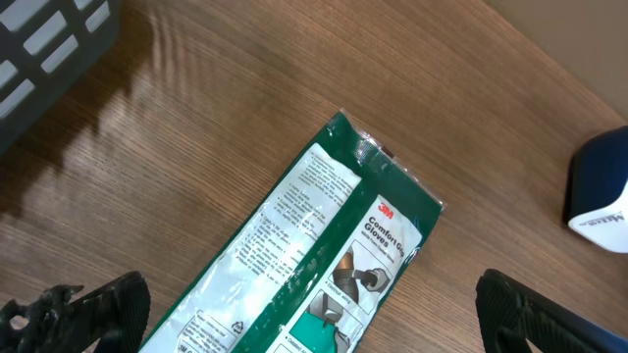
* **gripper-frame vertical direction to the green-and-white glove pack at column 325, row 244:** down
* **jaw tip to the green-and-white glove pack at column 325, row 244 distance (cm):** 16
